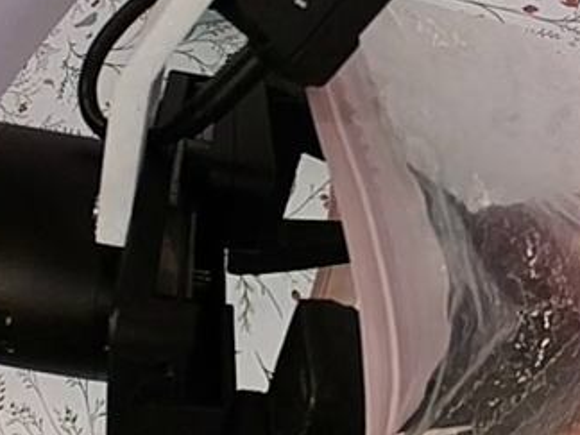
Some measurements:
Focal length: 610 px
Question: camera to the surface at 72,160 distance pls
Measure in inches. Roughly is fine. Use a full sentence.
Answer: Measured from the camera, the surface at 72,160 is 5 inches away.

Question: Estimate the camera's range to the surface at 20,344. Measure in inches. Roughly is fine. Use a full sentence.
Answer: Along the camera's viewing axis, the surface at 20,344 is 5 inches out.

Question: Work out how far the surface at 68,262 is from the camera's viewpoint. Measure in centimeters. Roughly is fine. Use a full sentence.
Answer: Seen from the camera, the surface at 68,262 lies at a depth of 11 centimeters.

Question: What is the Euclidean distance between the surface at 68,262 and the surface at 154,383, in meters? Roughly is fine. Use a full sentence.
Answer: A string stretched from the surface at 68,262 to the surface at 154,383 would measure 0.03 meters.

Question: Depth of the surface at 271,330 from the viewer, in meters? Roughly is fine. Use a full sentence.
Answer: Looking through the camera, the surface at 271,330 is about 0.39 meters away.

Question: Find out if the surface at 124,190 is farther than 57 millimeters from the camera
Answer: Yes.

